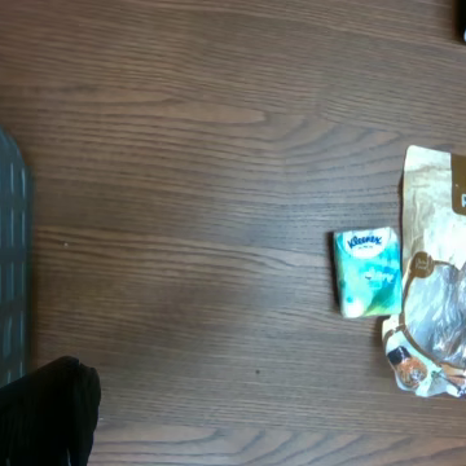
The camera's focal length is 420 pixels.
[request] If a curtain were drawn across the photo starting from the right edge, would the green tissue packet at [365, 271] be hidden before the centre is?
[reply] Yes.
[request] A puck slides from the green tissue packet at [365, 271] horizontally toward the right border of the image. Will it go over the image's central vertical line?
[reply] No.
